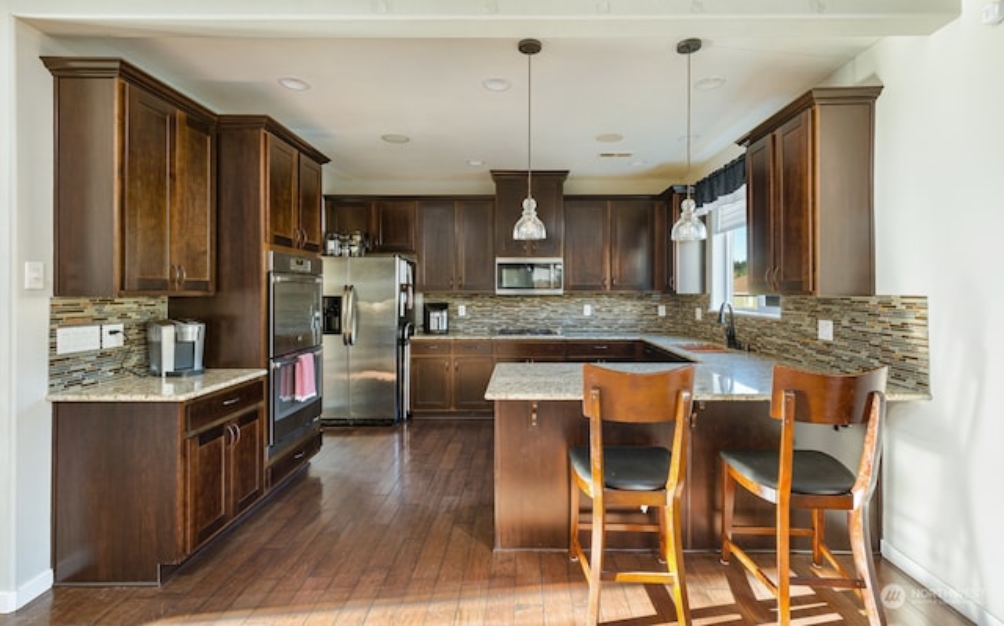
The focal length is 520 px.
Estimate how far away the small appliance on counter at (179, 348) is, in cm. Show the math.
Endpoints: (147, 347), (204, 347)
Real size ≈ 30.3 cm
Size in pixels = 204 - 147 = 57 px
Depth = focal length × real size / size in pixels = 520 × 30.3 / 57 = 276.4 cm
